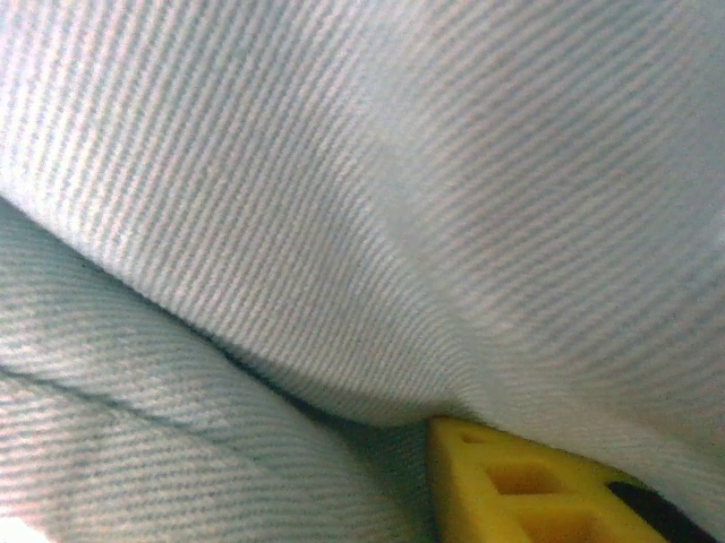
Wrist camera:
the spot at pixel x=192, y=209 camera depth (millimeters): 60
the spot at pixel x=284, y=203 camera depth (millimeters): 61
the spot at pixel x=144, y=278 camera depth (millimeters): 64
